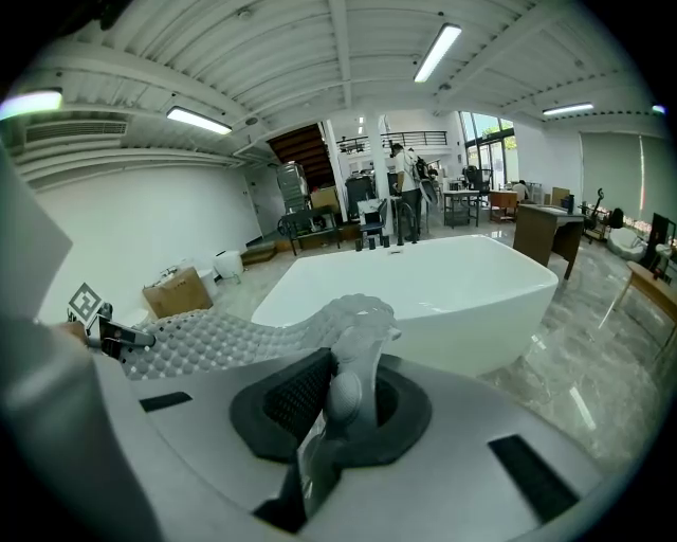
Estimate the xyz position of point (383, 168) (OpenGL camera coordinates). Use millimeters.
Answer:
(902, 1883, -2710)

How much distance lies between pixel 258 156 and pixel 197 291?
3609 millimetres

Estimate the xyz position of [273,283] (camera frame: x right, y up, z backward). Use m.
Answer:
(-0.931, -0.235, -2.273)

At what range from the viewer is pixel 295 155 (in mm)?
3506

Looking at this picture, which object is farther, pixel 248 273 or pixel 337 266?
pixel 248 273

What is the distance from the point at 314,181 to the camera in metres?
3.991

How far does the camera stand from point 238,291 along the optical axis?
2.269 metres

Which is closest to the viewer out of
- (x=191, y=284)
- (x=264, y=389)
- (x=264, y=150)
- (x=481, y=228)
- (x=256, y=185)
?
(x=264, y=389)

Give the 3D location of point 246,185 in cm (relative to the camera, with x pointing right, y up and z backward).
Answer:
(-260.5, 238.2, -402.3)

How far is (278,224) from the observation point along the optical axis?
14.763 feet

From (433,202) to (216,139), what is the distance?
4149mm

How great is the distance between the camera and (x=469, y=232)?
2.467 meters

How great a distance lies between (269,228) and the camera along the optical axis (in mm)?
4692

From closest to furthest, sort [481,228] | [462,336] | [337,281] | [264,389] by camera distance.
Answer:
[264,389] → [462,336] → [337,281] → [481,228]

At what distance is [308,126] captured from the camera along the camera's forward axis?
285.2cm

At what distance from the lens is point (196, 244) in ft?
8.068

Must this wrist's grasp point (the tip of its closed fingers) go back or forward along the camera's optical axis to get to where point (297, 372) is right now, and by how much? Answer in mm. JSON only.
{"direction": "back", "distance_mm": 35}

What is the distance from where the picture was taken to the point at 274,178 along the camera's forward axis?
14.005 ft

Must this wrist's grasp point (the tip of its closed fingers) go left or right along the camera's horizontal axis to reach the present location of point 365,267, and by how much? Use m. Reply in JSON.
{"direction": "right", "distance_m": 0.179}

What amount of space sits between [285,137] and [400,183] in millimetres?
2823

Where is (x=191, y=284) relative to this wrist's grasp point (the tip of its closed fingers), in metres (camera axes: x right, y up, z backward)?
(-1.906, -0.172, -1.583)

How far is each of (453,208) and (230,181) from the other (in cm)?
527.9

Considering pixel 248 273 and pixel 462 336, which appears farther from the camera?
pixel 248 273

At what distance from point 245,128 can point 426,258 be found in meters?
3.765

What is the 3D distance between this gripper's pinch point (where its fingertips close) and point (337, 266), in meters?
0.900

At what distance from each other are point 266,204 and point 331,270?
14.707 ft

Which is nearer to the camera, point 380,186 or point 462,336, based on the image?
point 462,336
